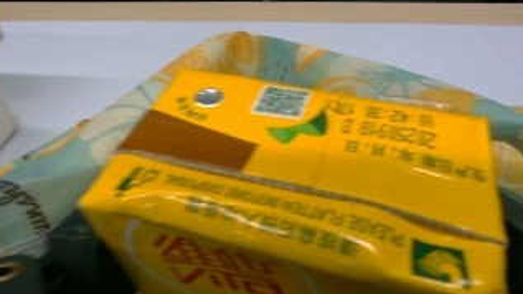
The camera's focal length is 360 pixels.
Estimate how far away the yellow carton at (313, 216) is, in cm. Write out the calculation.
Real span ≈ 6.8 cm
Edges: (88, 216), (500, 216)
Span in pixels = 500 - 88 = 412 px
Depth = focal length × real span / span in pixels = 360 × 6.8 / 412 = 5.9 cm
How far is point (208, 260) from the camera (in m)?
0.061
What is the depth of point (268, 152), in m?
0.063
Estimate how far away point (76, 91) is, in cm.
26.3
